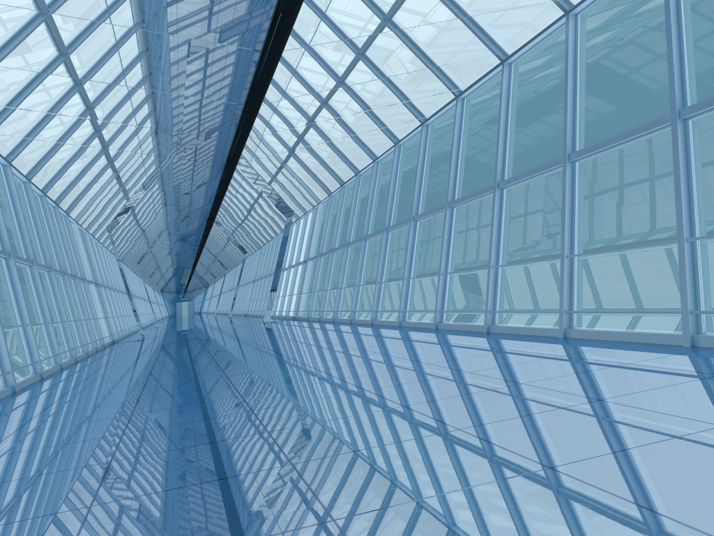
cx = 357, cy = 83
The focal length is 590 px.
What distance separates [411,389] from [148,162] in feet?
29.2

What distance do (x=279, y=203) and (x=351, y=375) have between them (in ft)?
48.5

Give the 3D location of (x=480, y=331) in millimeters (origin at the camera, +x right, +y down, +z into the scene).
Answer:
(1946, 3885, 9283)

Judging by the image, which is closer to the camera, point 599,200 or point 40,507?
point 40,507

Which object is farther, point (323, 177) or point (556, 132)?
point (556, 132)

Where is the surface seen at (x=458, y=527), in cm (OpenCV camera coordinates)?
(37, 161, 215)

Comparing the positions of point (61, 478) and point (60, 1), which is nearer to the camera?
point (61, 478)

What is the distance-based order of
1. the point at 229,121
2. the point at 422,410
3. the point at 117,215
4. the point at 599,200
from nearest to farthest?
the point at 422,410, the point at 229,121, the point at 117,215, the point at 599,200

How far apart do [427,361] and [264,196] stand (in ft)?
39.2

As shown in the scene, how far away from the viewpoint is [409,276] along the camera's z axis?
1307 centimetres

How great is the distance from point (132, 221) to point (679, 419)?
20652 millimetres

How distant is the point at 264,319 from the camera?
25085mm

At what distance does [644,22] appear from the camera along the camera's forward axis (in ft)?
173

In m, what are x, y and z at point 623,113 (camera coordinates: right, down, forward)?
(21.88, 2.42, 48.42)

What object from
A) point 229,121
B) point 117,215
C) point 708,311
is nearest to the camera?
point 708,311

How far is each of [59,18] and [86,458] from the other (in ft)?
14.0

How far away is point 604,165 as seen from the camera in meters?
45.4

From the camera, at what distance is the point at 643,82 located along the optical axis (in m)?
50.3

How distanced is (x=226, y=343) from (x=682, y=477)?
1323 centimetres

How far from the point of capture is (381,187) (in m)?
35.0

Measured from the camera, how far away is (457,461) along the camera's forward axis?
292 centimetres

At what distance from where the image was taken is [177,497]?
2900mm

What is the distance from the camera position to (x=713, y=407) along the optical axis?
3.31 m
